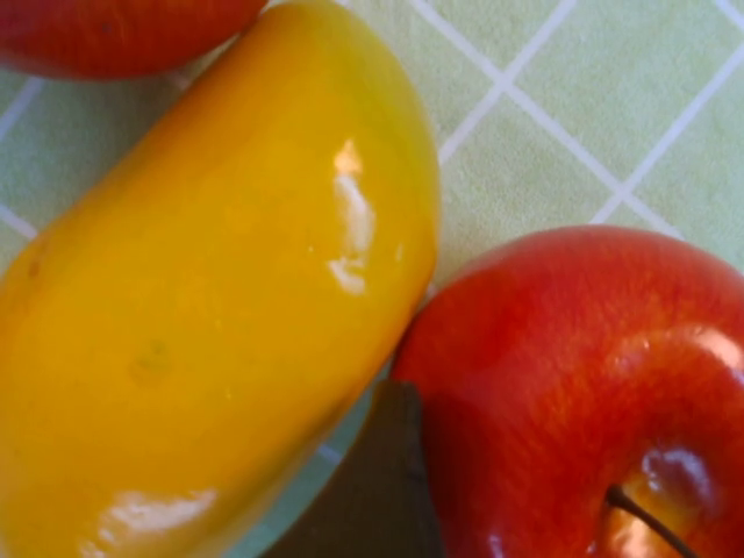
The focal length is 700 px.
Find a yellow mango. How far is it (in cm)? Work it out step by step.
Position in the image: (210, 301)
Endpoints: (89, 193), (327, 430)
Size in pixels = sqrt((327 - 89)^2 + (430 - 193)^2) = 336 px
Actual size ≈ 5.7 cm
Depth = focal length * actual size / size in pixels = 700 * 5.7 / 336 = 11.9 cm
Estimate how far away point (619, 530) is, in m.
0.114
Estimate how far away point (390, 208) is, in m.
0.116
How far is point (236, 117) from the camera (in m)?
0.111
